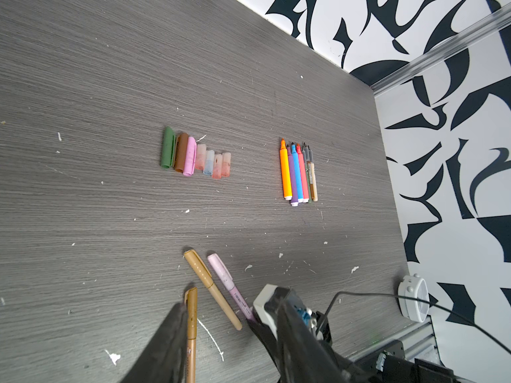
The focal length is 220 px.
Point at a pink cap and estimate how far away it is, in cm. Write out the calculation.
Pixel: (190, 152)
Endpoints: (187, 175), (193, 137)
Size in the image = √((193 - 187)² + (175 - 137)²) = 38 px
Real size ≈ 5.8 cm
Depth = focal length × real size / size in the image = 220 × 5.8 / 38 = 33.6 cm
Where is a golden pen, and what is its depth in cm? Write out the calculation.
Pixel: (193, 258)
Endpoints: (187, 250), (242, 327)
Size in the image = √((242 - 187)² + (327 - 250)²) = 95 px
Real size ≈ 13.7 cm
Depth = focal length × real size / size in the image = 220 × 13.7 / 95 = 31.7 cm
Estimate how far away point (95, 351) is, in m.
0.243
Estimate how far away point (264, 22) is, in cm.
53.4
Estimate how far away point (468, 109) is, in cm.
63.2
